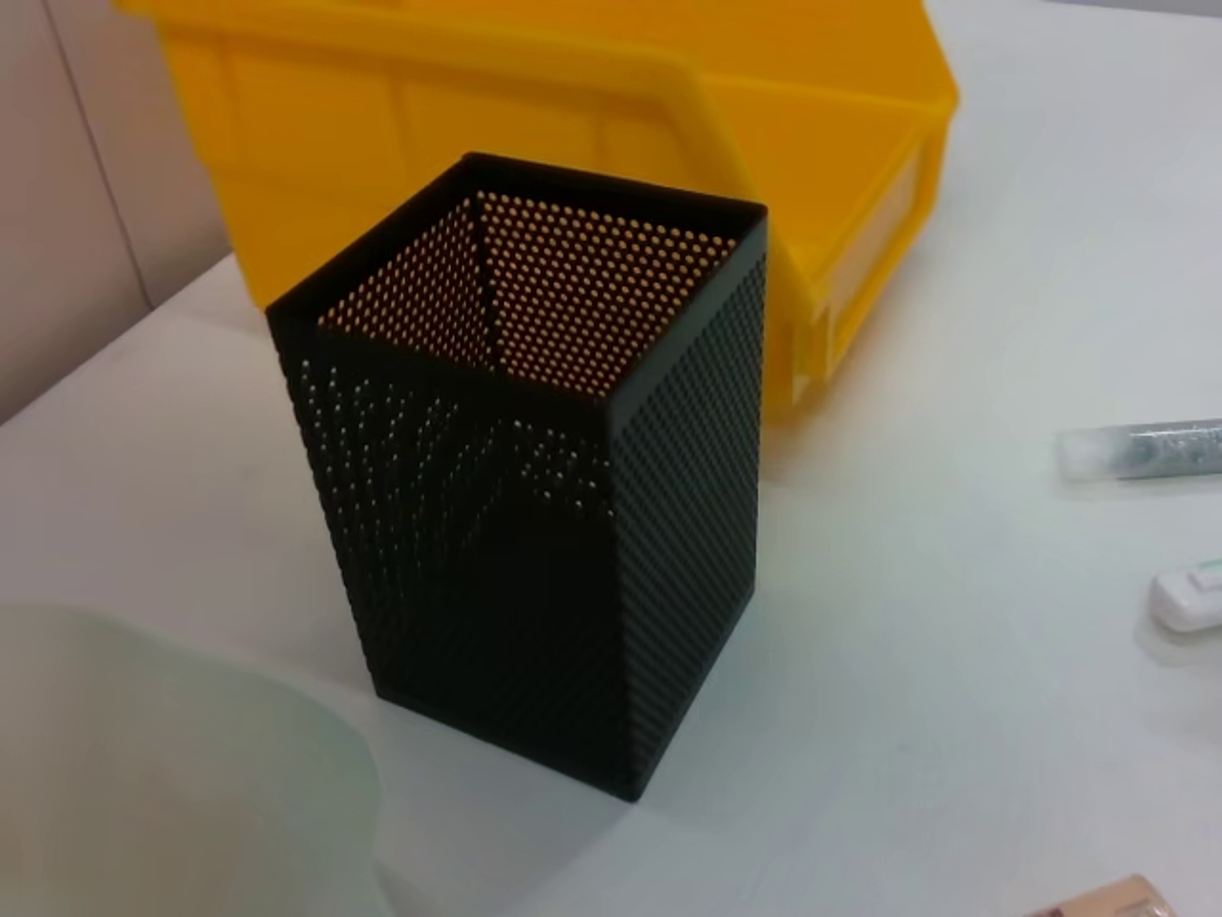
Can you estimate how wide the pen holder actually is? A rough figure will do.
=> roughly 10 cm
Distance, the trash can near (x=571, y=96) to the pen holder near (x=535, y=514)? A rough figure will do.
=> roughly 13 cm
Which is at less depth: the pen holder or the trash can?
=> the pen holder
